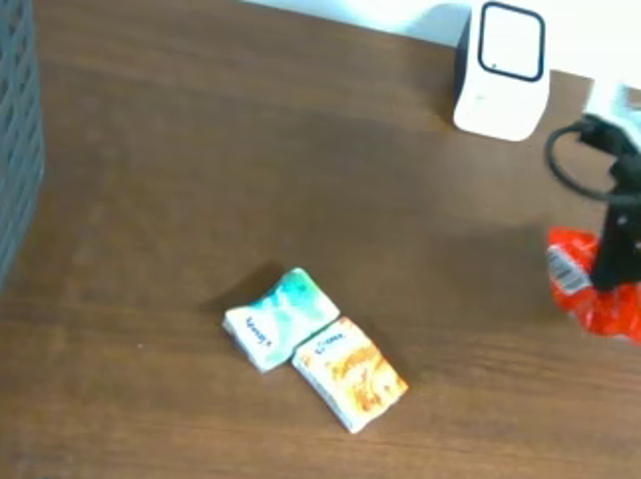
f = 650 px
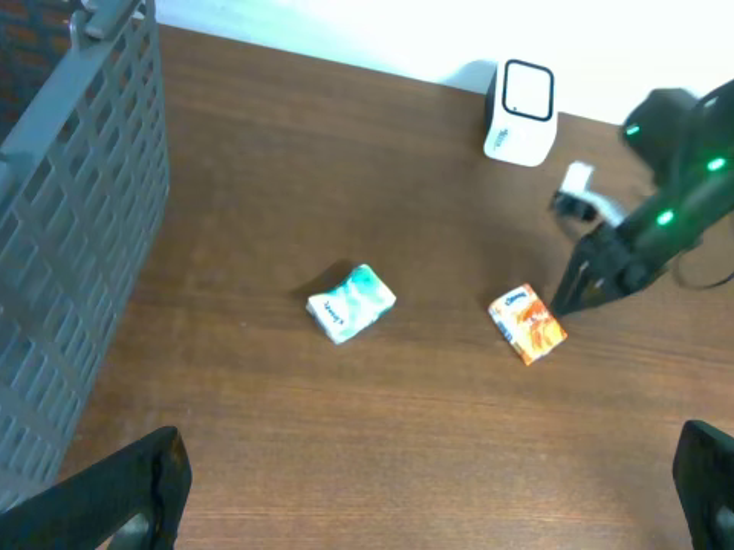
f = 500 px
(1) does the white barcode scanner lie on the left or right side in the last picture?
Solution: right
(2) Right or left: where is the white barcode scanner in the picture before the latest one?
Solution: right
